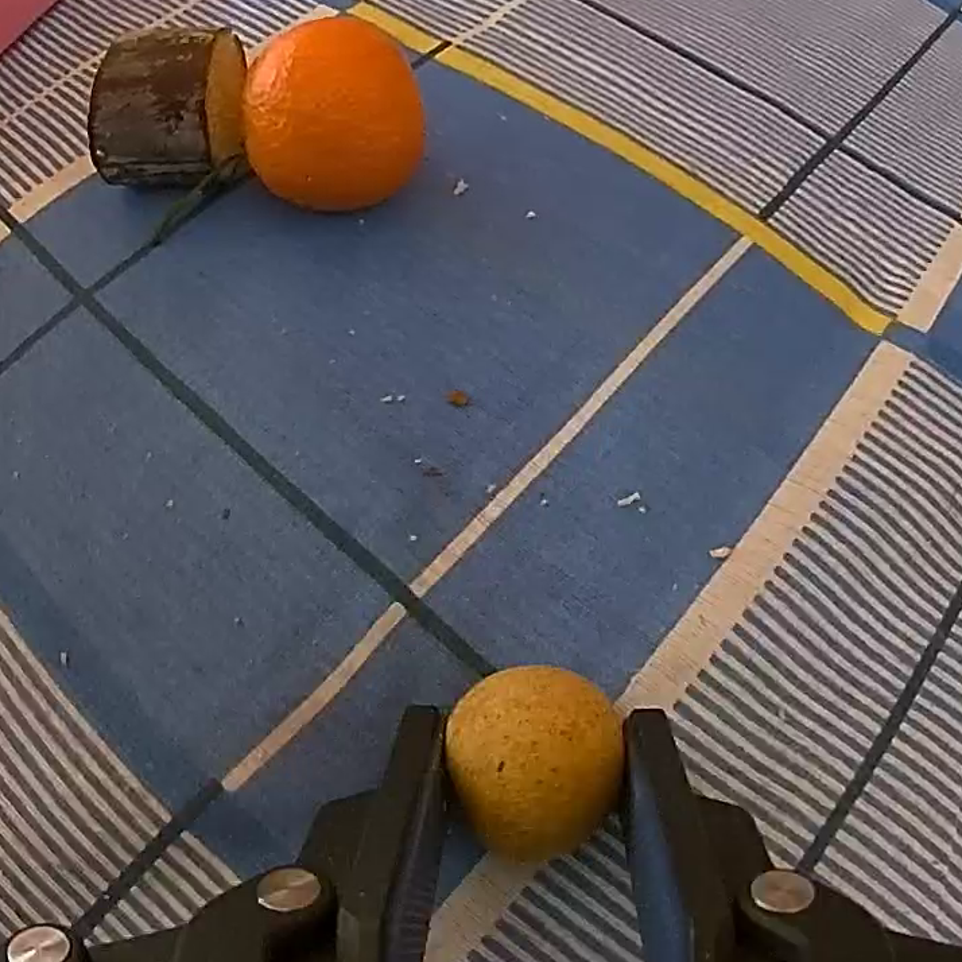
Would cropping away the left half of the photo leave the orange at <329, 97> in it?
A. no
B. yes
Answer:
A
Splitting the picture with one vertical line so the small round tan speckled fruit at <531, 741> and the orange at <329, 97> land on different sides, which side gets the small round tan speckled fruit at <531, 741>: left or right?
A. left
B. right
Answer:
B
